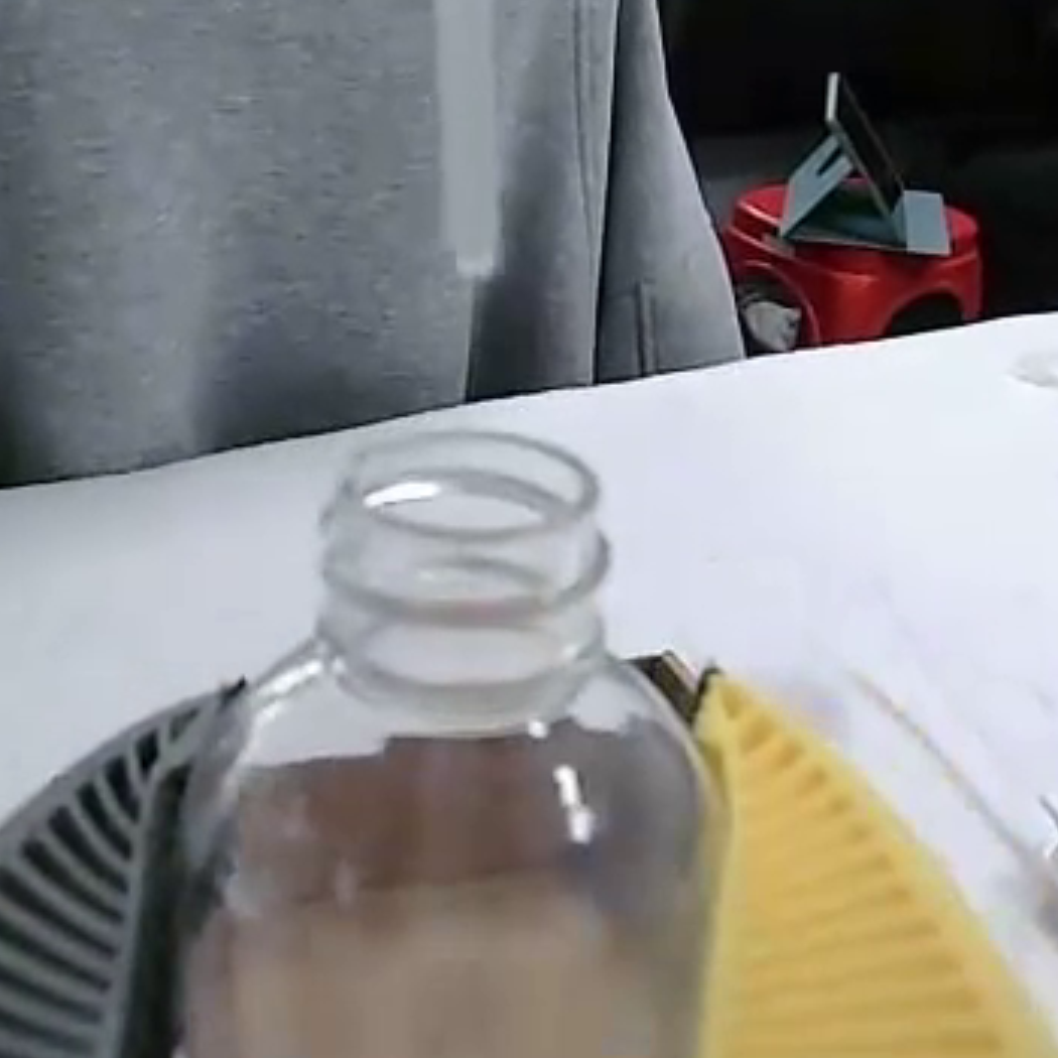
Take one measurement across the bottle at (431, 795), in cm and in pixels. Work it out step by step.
Real size ≈ 4.1 cm
Opposite edges: (185, 795), (717, 795)
Apparent size = 717 − 185 = 532 px
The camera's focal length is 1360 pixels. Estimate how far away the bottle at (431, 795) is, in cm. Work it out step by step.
Depth = focal length × real size / apparent size = 1360 × 4.1 / 532 = 10.5 cm
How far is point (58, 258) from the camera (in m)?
0.469
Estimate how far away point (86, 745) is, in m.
0.389
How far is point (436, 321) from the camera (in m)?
0.551
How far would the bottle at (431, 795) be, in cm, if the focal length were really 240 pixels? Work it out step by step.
Depth = focal length × real size / apparent size = 240 × 4.1 / 532 = 1.8 cm
